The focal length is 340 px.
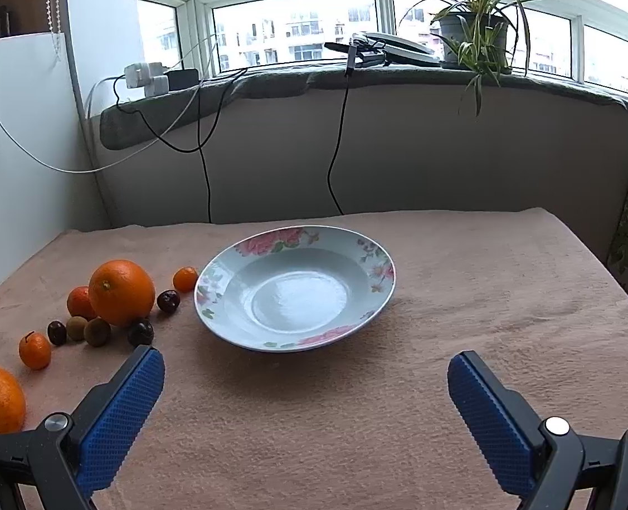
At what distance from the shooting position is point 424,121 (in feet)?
1.678

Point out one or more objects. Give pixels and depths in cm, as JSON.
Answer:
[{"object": "plate", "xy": [218, 314], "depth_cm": 27.4}, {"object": "peach cloth", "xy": [358, 459], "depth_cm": 17.7}, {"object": "potted plant", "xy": [472, 33], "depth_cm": 39.1}, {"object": "windowsill", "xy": [358, 75], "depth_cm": 48.4}]

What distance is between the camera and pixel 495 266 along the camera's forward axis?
330 mm

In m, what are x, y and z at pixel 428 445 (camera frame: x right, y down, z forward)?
(0.071, 0.116, 0.179)

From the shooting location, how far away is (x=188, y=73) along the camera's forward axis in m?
0.562

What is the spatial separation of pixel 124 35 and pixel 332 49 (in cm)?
53.1

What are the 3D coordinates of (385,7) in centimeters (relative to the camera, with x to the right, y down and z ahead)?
(27.1, -91.1, 100.7)

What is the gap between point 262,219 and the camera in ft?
2.006

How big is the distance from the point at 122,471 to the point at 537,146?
0.723 metres

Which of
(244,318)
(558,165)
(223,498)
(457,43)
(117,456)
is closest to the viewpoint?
(117,456)

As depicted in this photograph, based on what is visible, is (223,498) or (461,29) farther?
(461,29)

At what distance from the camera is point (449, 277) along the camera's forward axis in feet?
1.064

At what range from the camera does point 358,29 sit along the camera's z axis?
1.088m

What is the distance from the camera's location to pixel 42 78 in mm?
408

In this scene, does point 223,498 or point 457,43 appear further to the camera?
point 457,43

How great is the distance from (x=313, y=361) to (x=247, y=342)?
0.051 meters

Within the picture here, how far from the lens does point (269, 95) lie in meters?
0.507

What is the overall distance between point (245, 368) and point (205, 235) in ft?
0.800
